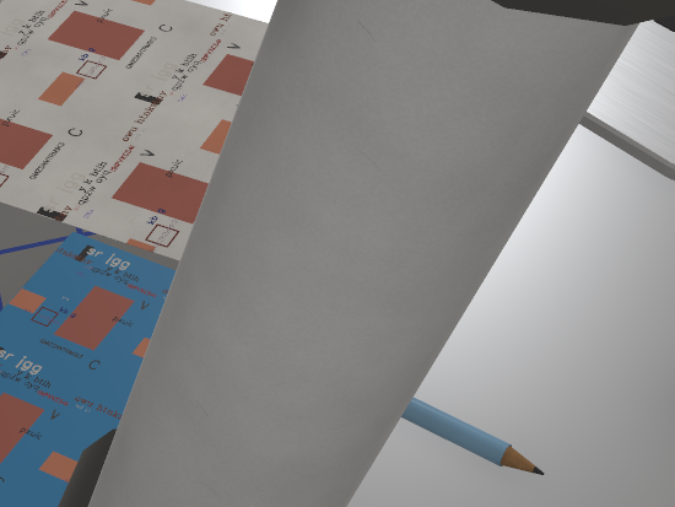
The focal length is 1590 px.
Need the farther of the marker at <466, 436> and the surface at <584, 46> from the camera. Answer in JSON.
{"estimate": "marker at <466, 436>"}
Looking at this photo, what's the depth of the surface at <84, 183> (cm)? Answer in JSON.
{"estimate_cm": 90.7}
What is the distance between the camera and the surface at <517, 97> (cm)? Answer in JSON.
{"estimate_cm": 29.0}
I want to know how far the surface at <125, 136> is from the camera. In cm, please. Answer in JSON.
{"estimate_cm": 93.5}
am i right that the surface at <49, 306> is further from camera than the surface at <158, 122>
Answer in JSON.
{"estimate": false}
